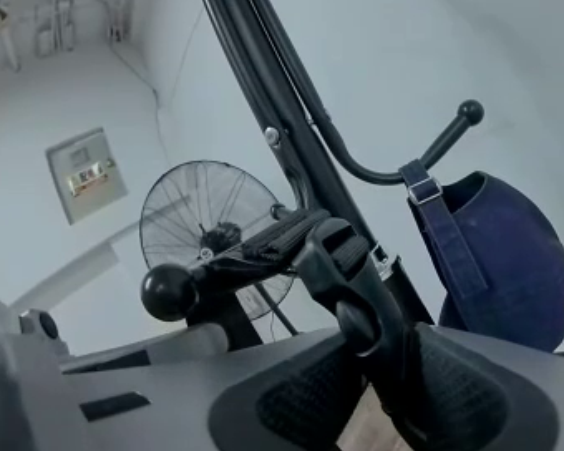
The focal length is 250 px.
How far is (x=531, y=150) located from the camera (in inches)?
15.51

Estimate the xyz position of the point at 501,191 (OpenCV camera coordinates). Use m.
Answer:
(0.164, -0.025, 0.140)

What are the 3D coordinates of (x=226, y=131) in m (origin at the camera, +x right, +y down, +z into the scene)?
(-0.329, -0.510, 1.425)

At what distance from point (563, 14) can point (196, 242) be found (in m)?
1.640

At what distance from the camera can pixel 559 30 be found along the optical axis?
22.1cm

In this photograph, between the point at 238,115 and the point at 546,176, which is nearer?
the point at 546,176

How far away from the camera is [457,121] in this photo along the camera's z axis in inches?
6.14

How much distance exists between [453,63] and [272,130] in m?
0.606

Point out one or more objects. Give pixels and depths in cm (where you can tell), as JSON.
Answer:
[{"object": "navy bag", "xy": [505, 257], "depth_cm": 12.8}, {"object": "thicker black strap", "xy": [339, 274]}]

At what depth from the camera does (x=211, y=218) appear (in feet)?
4.325

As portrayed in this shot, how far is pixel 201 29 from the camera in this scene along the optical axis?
1.203m

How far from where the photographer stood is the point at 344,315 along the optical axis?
91 millimetres

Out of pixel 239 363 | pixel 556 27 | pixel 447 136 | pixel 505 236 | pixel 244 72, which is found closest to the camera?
pixel 239 363

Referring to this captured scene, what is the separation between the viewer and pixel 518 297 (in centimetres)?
12.3

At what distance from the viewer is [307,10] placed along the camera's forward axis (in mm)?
697

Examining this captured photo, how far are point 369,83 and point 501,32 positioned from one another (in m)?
0.406

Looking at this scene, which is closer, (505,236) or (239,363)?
(239,363)

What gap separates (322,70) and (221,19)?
2.267 feet
